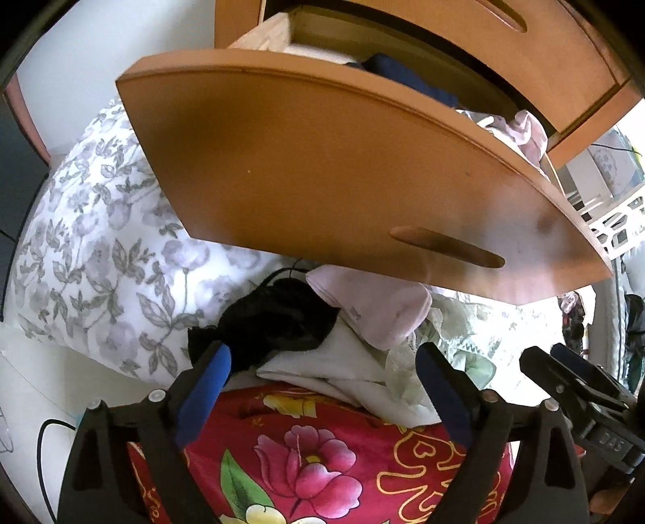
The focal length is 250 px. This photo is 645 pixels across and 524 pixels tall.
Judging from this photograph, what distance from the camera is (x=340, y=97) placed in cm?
6.2

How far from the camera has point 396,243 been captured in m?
0.151

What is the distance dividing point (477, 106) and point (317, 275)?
37.6 centimetres

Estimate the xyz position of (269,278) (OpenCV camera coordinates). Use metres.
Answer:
(-0.064, 0.003, 0.298)

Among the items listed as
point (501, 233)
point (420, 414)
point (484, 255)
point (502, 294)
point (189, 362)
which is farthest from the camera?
point (189, 362)

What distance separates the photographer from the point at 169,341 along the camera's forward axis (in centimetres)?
25.6

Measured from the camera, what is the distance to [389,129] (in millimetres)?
71

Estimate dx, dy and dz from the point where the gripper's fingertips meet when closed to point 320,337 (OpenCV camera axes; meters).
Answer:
(-0.001, 0.029, 0.122)

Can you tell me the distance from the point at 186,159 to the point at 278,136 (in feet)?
0.159

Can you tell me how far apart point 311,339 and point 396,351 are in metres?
0.089

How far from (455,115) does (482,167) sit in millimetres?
24

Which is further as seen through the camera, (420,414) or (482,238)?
(420,414)

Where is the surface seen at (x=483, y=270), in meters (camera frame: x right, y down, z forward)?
(0.130, -0.005, 0.167)

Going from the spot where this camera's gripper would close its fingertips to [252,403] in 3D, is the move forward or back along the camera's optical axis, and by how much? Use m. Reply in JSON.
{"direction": "forward", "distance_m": 0.059}

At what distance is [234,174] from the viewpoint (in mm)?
103

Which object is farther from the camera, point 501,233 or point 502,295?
point 502,295

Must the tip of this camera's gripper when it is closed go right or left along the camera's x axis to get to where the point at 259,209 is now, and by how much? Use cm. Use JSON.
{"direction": "left", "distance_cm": 3.5}

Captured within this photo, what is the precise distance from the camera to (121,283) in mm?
256

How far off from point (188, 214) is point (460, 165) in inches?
6.18

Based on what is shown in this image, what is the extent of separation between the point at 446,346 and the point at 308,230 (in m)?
0.166

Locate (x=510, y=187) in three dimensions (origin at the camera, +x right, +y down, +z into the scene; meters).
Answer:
(0.083, -0.039, 0.080)

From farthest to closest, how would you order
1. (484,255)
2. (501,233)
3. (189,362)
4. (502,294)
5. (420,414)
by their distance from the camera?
(189,362) → (502,294) → (420,414) → (484,255) → (501,233)

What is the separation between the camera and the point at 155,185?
30.2cm

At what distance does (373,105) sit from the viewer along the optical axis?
63 mm

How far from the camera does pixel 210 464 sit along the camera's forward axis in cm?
11.3

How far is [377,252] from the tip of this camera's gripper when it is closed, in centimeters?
7.4

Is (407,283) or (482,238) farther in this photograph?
(407,283)
